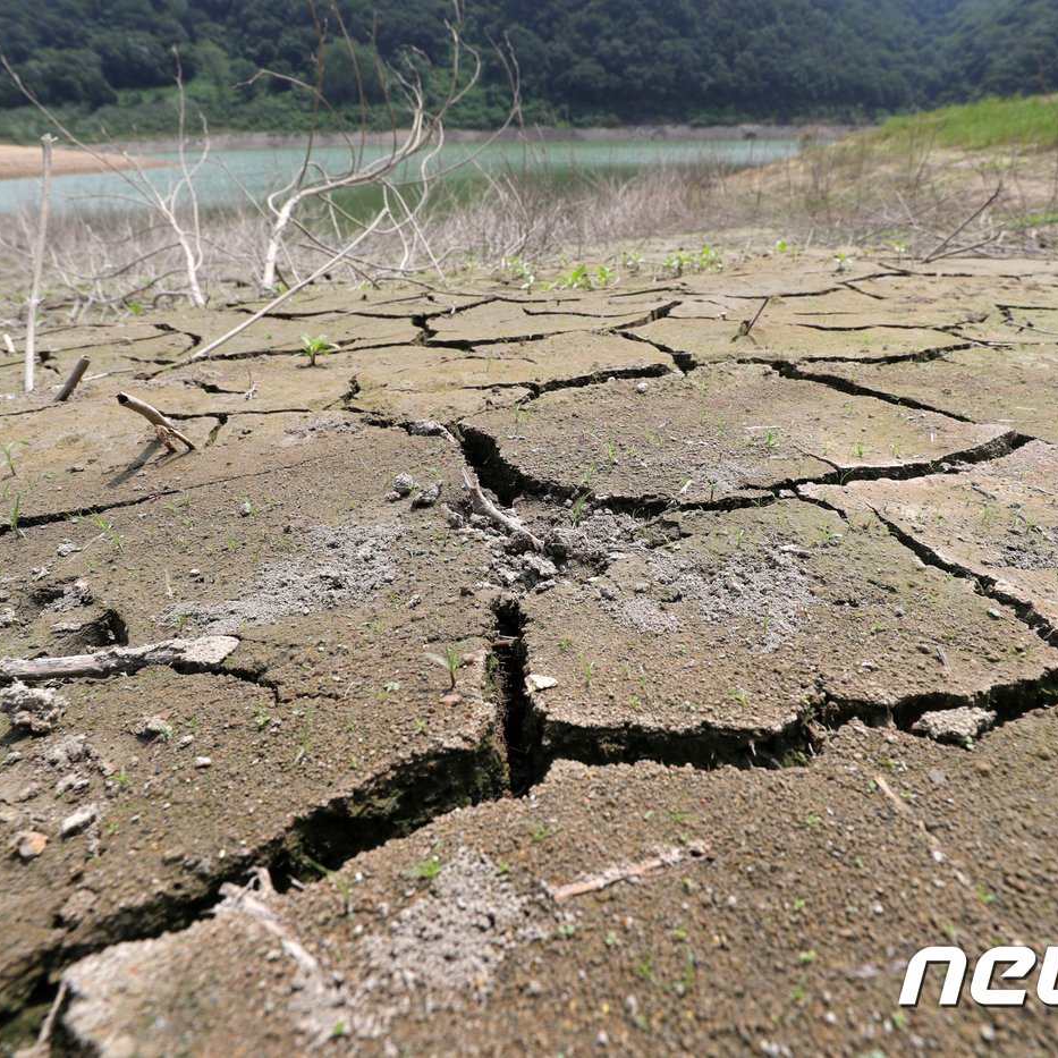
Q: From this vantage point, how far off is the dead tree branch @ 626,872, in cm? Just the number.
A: 47.8
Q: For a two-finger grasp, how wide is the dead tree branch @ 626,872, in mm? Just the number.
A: 10
